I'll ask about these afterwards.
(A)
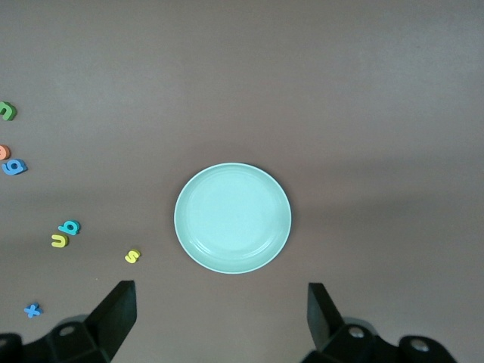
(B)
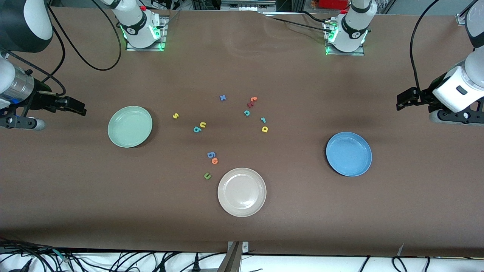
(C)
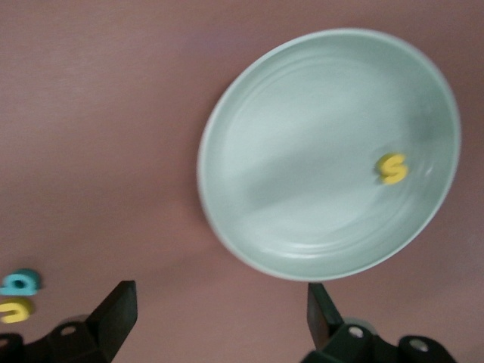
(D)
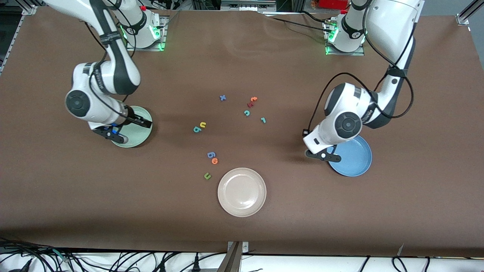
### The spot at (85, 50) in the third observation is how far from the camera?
About 20.3 cm.

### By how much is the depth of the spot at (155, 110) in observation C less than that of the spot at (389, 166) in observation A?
27.6 cm.

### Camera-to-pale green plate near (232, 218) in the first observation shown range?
About 51.6 cm.

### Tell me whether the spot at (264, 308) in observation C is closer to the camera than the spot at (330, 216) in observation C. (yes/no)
No.

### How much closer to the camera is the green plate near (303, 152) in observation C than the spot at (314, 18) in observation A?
21.3 cm.

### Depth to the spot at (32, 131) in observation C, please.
About 22.2 cm.

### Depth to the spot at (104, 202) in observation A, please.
About 51.4 cm.

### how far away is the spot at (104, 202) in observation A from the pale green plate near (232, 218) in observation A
About 22.9 cm.

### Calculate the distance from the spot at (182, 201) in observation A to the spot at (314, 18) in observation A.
About 35.8 cm.

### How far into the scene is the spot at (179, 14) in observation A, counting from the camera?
About 44.8 cm.

